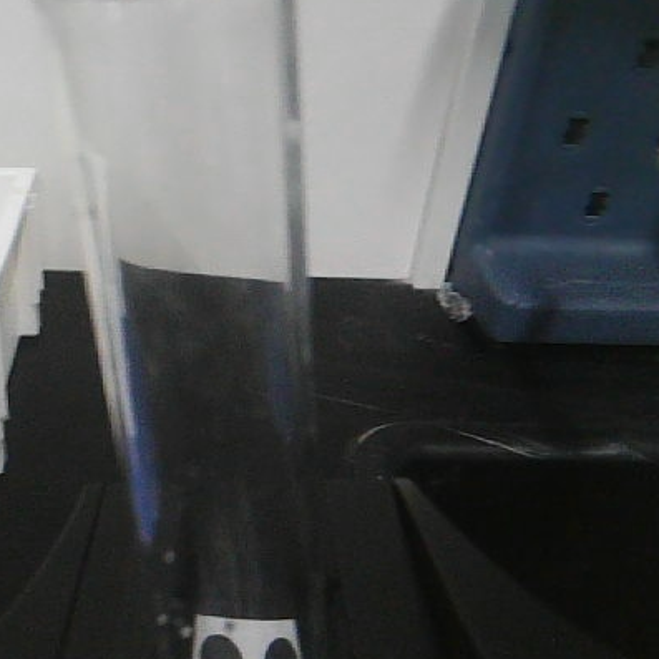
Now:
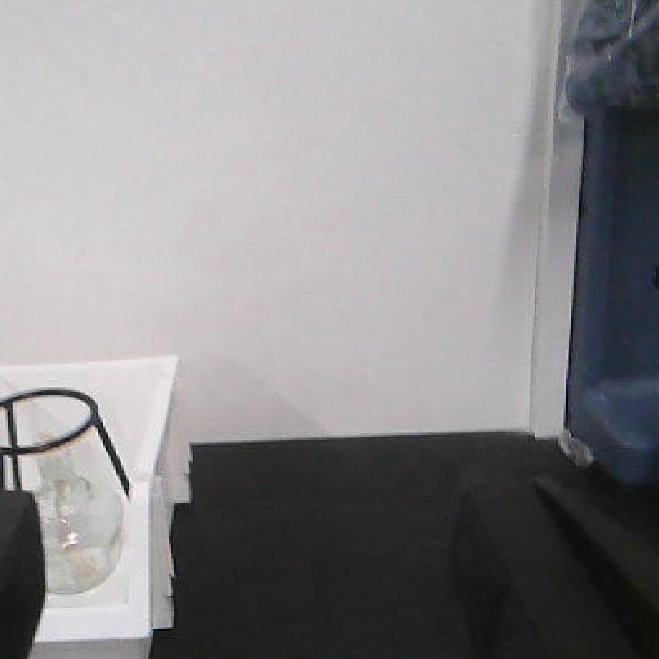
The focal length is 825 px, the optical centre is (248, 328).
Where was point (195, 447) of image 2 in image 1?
[48, 274]
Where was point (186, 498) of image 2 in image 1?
[33, 330]
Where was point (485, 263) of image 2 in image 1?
[391, 95]
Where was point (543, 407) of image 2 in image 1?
[427, 258]
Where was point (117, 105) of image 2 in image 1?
out of view
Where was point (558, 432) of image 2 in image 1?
[438, 284]
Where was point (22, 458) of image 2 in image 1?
out of view
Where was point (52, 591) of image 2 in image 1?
out of view
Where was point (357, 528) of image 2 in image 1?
[222, 375]
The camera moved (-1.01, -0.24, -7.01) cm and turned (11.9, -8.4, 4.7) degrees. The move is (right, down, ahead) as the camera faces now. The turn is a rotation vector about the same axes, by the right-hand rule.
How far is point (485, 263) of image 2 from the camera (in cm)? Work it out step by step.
Match in image 1: (391, 95)
Lens distortion: small
With the camera's turn undone = (391, 95) rotated by (-11.9, 8.4, -4.7) degrees = (499, 252)
Parallax in x = 499 - 485 = 14 px
Pixels from centre = 499 - 248 = 251 px
Depth = (focal length * move right - pixels from centre * move ahead) / parallax = (825 * (-1.01) - 251 * (-7.01)) / 14 = (-833.25 - (-1759.51)) / 14 = 926.26 / 14 = 66.2 cm
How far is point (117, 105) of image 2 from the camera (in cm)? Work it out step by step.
Match in image 1: out of view, so can't triangulate
Estimated depth: about 62.9 cm
